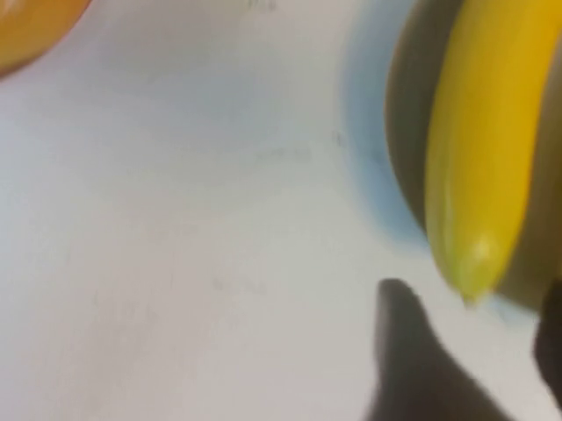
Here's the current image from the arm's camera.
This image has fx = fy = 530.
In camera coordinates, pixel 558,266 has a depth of twenty-three centimetres.
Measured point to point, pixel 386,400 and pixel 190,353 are twenty centimetres apart.
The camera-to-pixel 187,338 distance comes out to twenty-six centimetres.
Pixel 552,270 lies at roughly twenty-three centimetres from the camera.
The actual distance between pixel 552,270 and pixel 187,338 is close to seventeen centimetres.
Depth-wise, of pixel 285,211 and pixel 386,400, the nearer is pixel 386,400.
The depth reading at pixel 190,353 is twenty-six centimetres.
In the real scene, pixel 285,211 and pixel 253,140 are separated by four centimetres, point to point.
